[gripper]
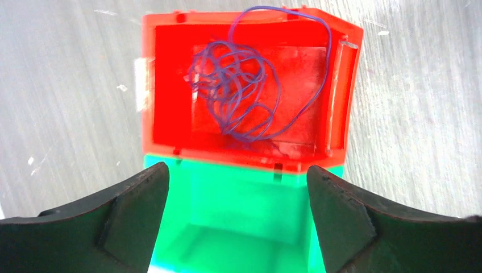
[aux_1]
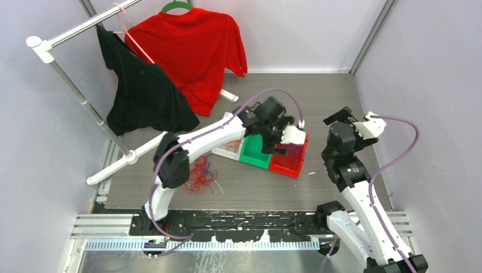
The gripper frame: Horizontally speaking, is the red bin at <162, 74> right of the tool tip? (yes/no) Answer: no
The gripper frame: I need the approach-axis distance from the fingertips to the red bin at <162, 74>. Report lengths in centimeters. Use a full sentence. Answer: Depth-wise, along the approach, the red bin at <162, 74> lies in front of the fingers by 10.4 centimetres.
